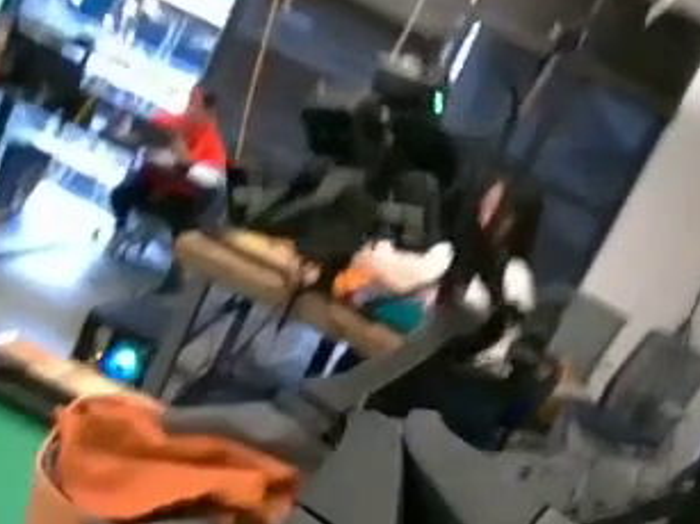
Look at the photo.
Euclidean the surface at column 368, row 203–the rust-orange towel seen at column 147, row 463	0.25 metres
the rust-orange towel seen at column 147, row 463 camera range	0.52 metres
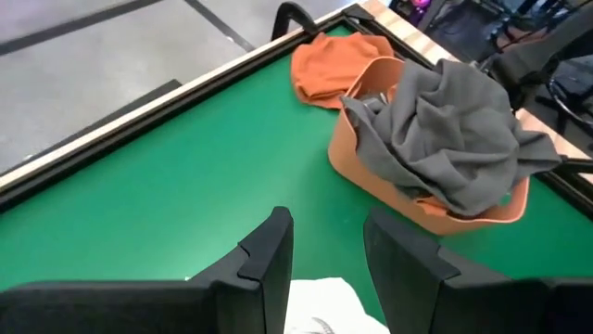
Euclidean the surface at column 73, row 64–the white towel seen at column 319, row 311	1.76 metres
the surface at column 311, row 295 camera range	0.29 metres
